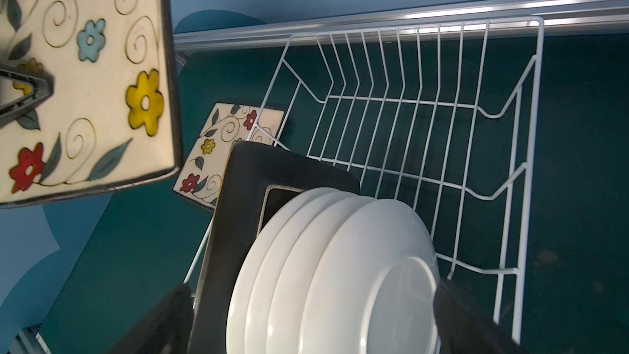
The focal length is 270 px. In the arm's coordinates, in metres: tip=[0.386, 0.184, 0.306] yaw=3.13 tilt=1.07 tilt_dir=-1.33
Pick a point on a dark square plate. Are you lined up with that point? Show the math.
Dark square plate: at (285, 176)
Where the gripper would land if lowered straight down: (388, 312)
Offset right in the image ≈ -0.073 m
Offset up in the image ≈ 0.106 m
Image right, in the arm's axes = (cos(yaw), sin(yaw)) = (cos(3.13), sin(3.13)) = (-1.000, 0.012)
Image up, in the arm's axes = (-sin(yaw), cos(yaw)) = (-0.012, -1.000)
Move = offset right * image right + offset up * image up = -0.073 * (-1.000, 0.012) + 0.106 * (-0.012, -1.000) = (0.072, -0.107) m
New position = tip + move = (0.386, 0.184) + (0.072, -0.107) = (0.458, 0.077) m
Distance to move = sqrt(0.072^2 + (-0.107)^2) = 0.129 m
Lined up (within 0.02 m)? 0.129 >= 0.02, so no
